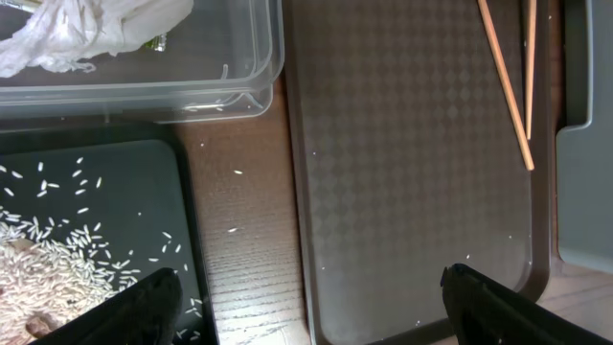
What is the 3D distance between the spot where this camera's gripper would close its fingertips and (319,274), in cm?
19.4

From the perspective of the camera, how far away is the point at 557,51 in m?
0.360

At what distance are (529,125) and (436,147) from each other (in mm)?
129

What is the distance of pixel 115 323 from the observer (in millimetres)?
65

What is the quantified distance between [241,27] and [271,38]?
11.1 centimetres

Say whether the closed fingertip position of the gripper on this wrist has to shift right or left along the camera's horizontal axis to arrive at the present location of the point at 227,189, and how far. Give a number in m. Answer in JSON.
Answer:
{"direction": "left", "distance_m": 0.065}

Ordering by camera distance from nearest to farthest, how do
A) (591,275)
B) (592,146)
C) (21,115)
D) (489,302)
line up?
(489,302) → (21,115) → (592,146) → (591,275)

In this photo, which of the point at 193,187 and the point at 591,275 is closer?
the point at 193,187

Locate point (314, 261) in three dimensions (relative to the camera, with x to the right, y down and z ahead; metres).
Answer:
(0.005, 0.078, 0.278)

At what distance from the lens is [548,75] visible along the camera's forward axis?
1.165 feet

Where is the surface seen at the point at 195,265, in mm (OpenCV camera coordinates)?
(-89, 73, 244)

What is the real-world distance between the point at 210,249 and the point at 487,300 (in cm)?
21.6

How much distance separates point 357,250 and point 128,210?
0.194 m

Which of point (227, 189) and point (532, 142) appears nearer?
point (227, 189)

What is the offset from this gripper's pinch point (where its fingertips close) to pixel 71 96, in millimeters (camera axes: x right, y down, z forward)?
(-113, -71, 53)

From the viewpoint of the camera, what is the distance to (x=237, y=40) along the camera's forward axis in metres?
0.243

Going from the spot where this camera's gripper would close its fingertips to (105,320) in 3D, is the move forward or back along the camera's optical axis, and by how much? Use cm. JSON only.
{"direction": "back", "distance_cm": 3.2}

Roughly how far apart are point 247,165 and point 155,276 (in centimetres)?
17.4

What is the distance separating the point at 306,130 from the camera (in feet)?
0.877

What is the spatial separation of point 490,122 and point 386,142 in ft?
0.435

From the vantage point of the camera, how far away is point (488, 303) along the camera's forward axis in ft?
0.239

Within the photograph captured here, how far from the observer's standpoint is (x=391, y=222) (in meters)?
0.301

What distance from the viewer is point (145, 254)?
232mm

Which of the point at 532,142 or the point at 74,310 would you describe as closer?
the point at 74,310

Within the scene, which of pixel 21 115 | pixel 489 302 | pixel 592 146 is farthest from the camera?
pixel 592 146

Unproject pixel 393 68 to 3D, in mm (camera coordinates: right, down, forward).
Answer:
(79, -98, 292)

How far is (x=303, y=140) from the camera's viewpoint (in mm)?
267
